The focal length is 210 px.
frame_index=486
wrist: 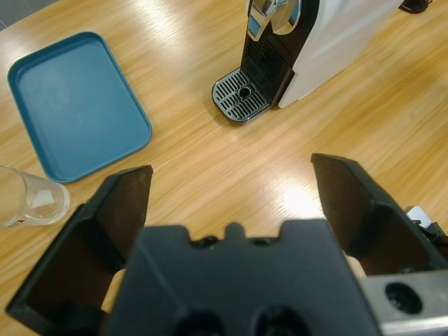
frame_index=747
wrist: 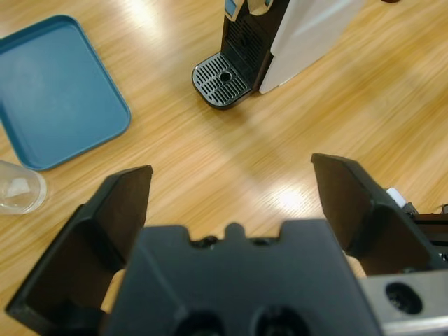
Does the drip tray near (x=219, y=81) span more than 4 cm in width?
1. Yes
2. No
1. Yes
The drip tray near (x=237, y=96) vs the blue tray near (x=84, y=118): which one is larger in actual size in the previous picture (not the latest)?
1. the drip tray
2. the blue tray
2. the blue tray
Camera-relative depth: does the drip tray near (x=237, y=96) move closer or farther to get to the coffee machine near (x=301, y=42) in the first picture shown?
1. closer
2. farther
1. closer
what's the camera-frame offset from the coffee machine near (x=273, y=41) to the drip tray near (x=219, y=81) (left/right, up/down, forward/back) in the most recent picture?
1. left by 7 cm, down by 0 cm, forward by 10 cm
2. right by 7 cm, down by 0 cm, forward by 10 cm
1. left by 7 cm, down by 0 cm, forward by 10 cm
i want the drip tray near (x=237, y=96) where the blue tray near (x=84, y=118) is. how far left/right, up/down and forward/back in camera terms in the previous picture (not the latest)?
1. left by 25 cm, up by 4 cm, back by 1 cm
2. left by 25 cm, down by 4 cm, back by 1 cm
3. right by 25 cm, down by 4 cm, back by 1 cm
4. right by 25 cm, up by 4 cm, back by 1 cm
2. left by 25 cm, down by 4 cm, back by 1 cm
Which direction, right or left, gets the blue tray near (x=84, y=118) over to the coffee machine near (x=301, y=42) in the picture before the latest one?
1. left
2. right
2. right
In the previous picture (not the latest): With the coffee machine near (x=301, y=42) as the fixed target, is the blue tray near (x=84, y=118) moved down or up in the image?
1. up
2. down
1. up
